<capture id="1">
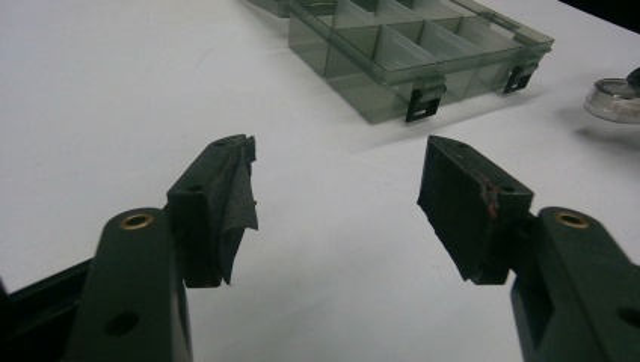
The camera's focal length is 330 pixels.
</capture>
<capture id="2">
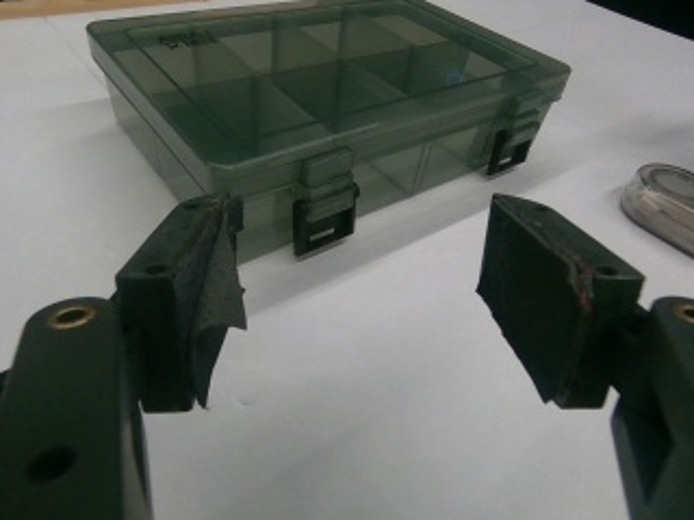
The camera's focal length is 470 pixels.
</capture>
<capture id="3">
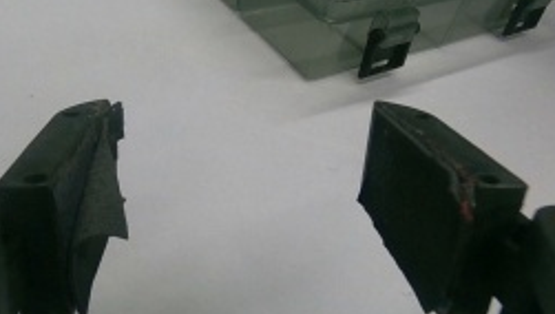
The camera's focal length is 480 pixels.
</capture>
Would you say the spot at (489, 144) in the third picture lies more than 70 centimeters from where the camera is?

No.

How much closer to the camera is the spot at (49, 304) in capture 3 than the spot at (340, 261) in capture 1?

11.9 centimeters.

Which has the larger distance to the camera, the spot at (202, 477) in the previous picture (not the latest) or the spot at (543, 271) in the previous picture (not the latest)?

The spot at (202, 477) in the previous picture (not the latest).

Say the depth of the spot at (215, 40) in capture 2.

37.7 centimeters.

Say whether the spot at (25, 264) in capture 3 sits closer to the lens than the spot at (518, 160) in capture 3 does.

Yes.

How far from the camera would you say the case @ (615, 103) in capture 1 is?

29.9 centimeters.

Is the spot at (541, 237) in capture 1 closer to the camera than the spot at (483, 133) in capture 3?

Yes.

